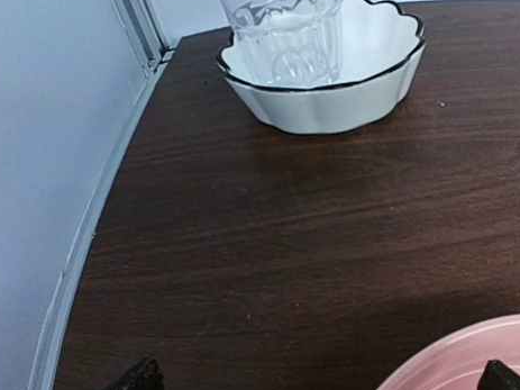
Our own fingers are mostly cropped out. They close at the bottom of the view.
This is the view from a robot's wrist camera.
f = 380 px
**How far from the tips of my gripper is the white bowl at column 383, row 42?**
0.248 m.

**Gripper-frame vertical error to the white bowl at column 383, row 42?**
0.078 m up.

